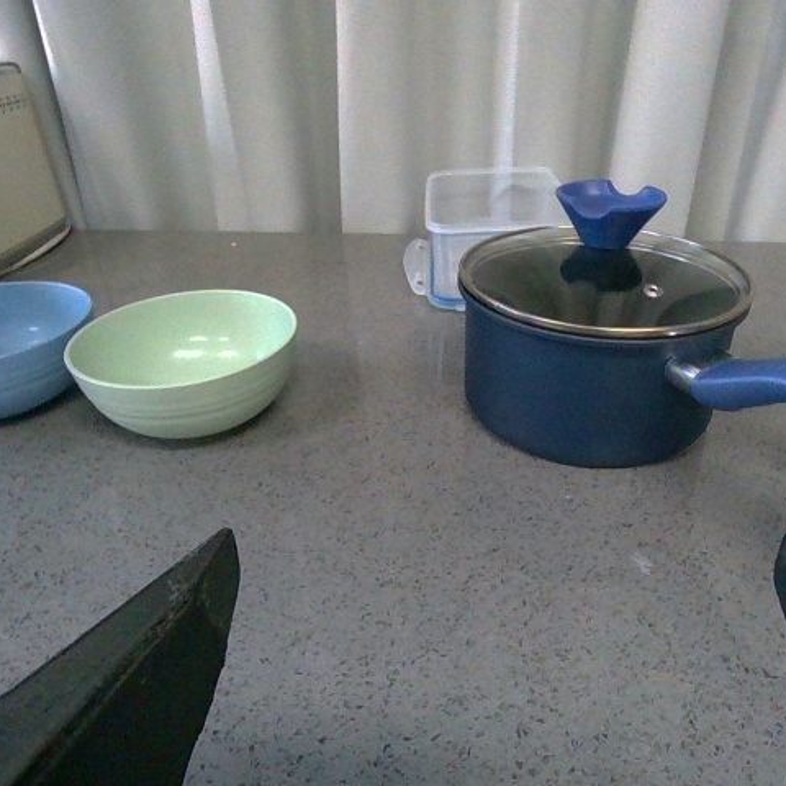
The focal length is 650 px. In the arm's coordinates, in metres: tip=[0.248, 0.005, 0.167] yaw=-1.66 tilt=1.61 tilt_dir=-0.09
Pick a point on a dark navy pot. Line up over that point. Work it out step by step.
Dark navy pot: at (572, 385)
Going straight down, the gripper lands: below the image
Offset right in the image ≈ 0.057 m
Offset up in the image ≈ 0.231 m
Image right, in the arm's axes = (cos(yaw), sin(yaw)) = (cos(-1.66), sin(-1.66)) = (-0.089, -0.996)
Image up, in the arm's axes = (-sin(yaw), cos(yaw)) = (0.996, -0.089)
Move = offset right · image right + offset up · image up = 0.057 · (-0.089, -0.996) + 0.231 · (0.996, -0.089) = (0.225, -0.077) m
Goal = tip + move = (0.248, 0.005) + (0.225, -0.077) = (0.473, -0.072) m
Length of the move = √(0.225² + (-0.077)²) = 0.238 m
Lined up before moving (within 0.02 m)? 0.238 ≥ 0.02, so no
